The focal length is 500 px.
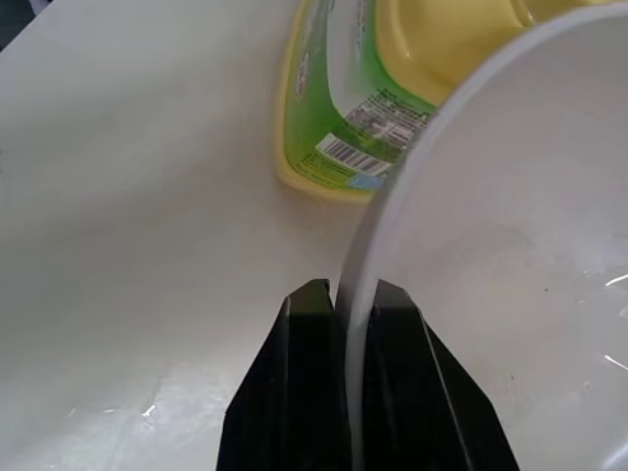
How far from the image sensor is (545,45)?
0.085m

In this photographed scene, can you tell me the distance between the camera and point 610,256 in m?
0.134

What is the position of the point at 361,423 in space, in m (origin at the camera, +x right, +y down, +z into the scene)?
(0.007, 0.027, 0.071)

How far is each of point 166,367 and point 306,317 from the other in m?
0.185

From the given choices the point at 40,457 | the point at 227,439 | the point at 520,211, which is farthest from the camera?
the point at 40,457

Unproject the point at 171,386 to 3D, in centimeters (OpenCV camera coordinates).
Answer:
(-6.7, 7.2, 23.6)

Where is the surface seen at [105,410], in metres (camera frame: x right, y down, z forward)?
(-0.095, 0.080, 0.226)

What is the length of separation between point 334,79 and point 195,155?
0.111m

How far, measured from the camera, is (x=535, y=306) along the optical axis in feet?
0.431

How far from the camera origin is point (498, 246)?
124 millimetres

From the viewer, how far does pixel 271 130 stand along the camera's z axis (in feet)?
0.866

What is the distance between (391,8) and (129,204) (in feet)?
0.530

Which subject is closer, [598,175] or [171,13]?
[598,175]

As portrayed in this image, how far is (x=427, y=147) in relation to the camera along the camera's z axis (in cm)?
7.3

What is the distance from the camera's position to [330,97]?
0.166 meters

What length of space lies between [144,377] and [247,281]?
66 millimetres

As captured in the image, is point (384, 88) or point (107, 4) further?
point (107, 4)

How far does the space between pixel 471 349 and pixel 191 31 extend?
0.706 ft

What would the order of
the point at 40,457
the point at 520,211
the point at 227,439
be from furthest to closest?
the point at 40,457 > the point at 520,211 > the point at 227,439

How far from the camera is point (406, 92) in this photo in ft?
0.445

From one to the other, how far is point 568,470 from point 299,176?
0.478 ft

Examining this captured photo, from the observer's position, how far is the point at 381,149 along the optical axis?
16.9 cm

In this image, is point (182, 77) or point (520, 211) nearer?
point (520, 211)
